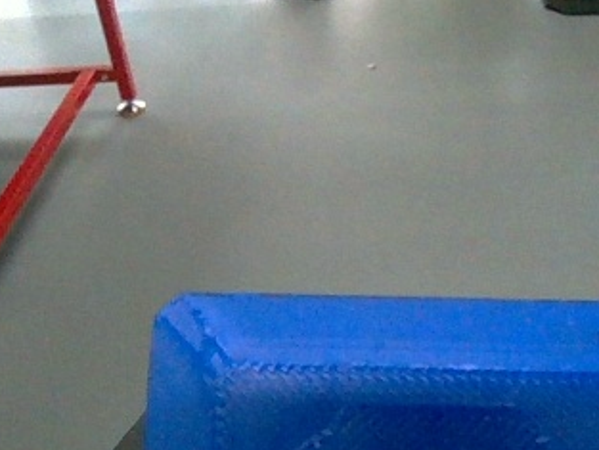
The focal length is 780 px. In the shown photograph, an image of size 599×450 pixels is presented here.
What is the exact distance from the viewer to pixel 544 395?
0.06 meters

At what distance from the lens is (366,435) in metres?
0.06

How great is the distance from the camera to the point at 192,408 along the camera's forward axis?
0.06 metres

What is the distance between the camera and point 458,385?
0.06 metres

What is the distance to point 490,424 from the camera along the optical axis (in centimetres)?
6.1

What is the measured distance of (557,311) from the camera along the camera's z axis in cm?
6.9
